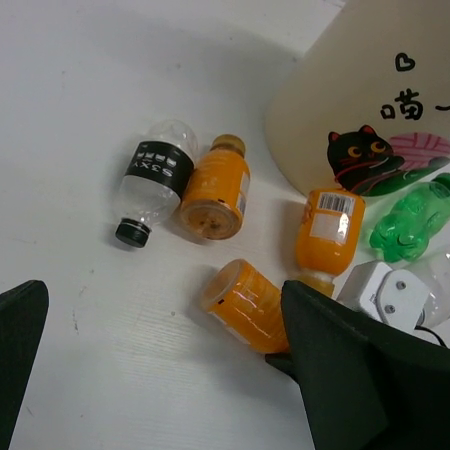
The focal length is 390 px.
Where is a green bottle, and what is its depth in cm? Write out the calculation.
Position in the image: (403, 232)
Endpoints: (400, 200), (436, 233)
Size in pixels = sqrt((436 - 400)**2 + (233 - 200)**2) = 49 px
True size ~ 5.9 cm
Distance = focal length * true size / size in pixels = 390 * 5.9 / 49 = 47.0 cm
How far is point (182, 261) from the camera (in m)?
0.419
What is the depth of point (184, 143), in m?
0.394
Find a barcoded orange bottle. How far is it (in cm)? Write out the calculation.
Position in the image: (239, 295)
Endpoints: (233, 334), (274, 286)
Size in pixels = sqrt((274 - 233)**2 + (334 - 286)**2) = 63 px
True size ~ 6.0 cm
Distance = focal length * true size / size in pixels = 390 * 6.0 / 63 = 37.1 cm
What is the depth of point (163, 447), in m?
0.363
